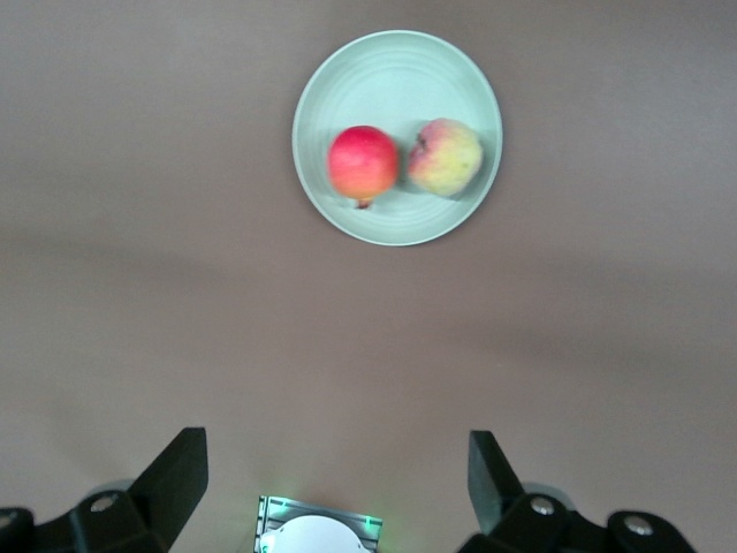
Question: Quick one: depth of the spot at pixel <542, 264>, in millimetres? Format: JSON
Answer: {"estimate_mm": 533}

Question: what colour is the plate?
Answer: The plate is a pale mint green.

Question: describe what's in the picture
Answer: A pale green plate holding a pomegranate and a yellow-and-pink fruit sits on a plain grey-brown surface, with black gripper fingers and a white rounded part at the bottom edge.

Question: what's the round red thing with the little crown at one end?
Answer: It looks like a pomegranate.

